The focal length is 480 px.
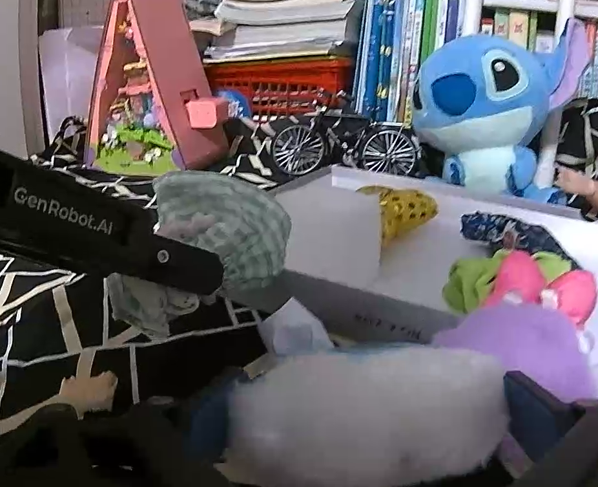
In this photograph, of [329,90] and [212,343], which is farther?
[329,90]

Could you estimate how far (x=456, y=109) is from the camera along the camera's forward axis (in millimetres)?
429

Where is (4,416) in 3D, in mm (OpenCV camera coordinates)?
(-161, 88, 211)

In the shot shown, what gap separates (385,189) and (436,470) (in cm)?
32.9

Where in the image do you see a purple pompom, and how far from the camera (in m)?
[515, 346], 0.186 m

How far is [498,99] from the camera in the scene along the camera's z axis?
407 millimetres

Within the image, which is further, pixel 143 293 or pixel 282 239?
pixel 282 239

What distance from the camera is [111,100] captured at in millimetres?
610

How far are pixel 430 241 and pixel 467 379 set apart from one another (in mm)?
267

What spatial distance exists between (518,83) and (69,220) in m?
0.409

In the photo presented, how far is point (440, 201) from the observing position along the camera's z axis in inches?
17.54

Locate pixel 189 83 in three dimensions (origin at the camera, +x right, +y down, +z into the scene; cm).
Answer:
(-15.0, -21.2, 60.9)

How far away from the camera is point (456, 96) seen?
0.424 m

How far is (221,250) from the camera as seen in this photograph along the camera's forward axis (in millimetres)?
221

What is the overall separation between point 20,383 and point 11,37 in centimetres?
53.6

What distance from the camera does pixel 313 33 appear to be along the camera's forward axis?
0.573 metres

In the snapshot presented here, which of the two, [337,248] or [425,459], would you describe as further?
[337,248]

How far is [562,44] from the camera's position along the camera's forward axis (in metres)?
0.410

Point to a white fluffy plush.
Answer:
[367,417]
